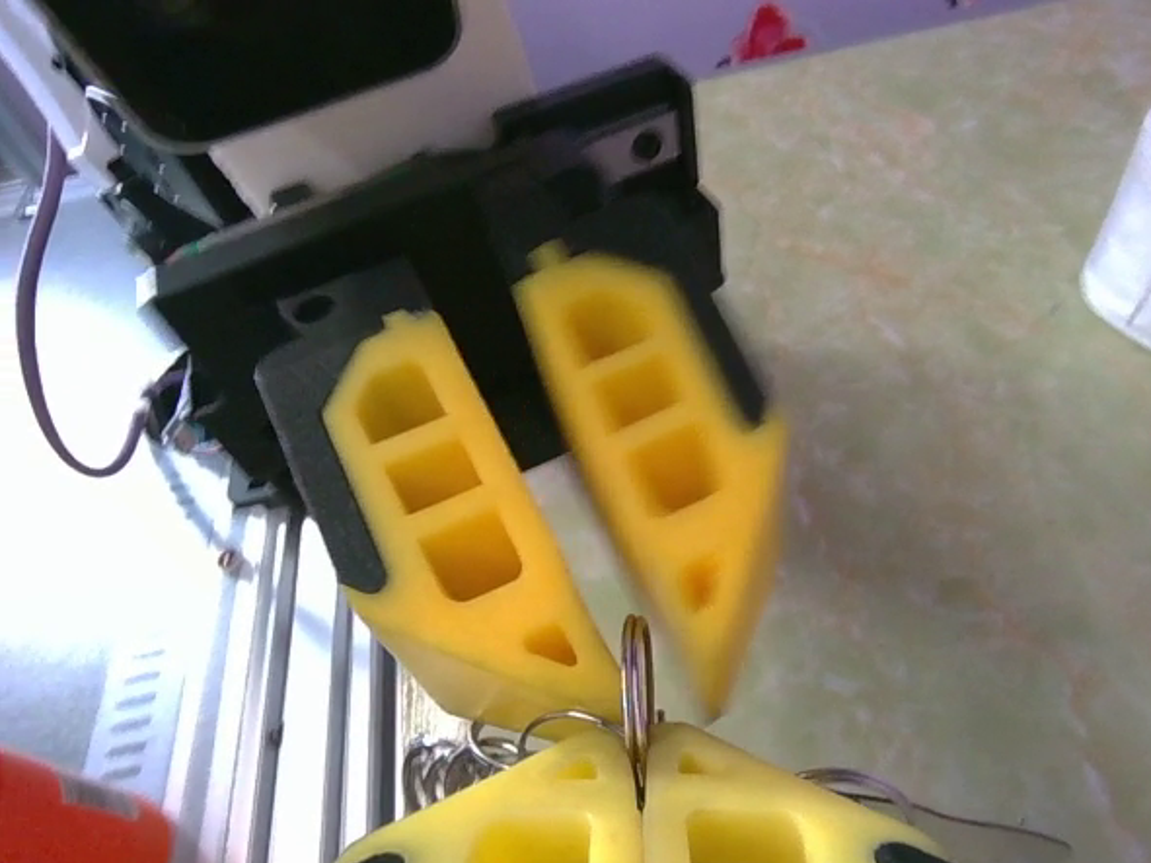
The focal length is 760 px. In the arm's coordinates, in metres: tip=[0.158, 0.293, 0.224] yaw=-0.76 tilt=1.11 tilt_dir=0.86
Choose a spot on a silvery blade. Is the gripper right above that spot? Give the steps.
Silvery blade: at (980, 844)
Spot straight below the gripper: (638, 766)
Error right in the picture ≈ 0.098 m
Error up in the picture ≈ 0.030 m (measured parallel to the ground, though from here the point appears below the landing spot)
Picture right, in the arm's axes = (cos(yaw), sin(yaw)) = (cos(-0.76), sin(-0.76)) = (0.725, -0.689)
Picture up, in the arm's axes = (-sin(yaw), cos(yaw)) = (0.689, 0.725)
Move = error right × picture right + error up × picture up = 0.098 × (0.725, -0.689) + 0.030 × (0.689, 0.725) = (0.092, -0.046) m
New position = tip + move = (0.158, 0.293) + (0.092, -0.046) = (0.250, 0.247) m
Length of the move = √(0.092² + (-0.046)²) = 0.103 m
Lined up (within 0.02 m)? 0.103 ≥ 0.02, so no
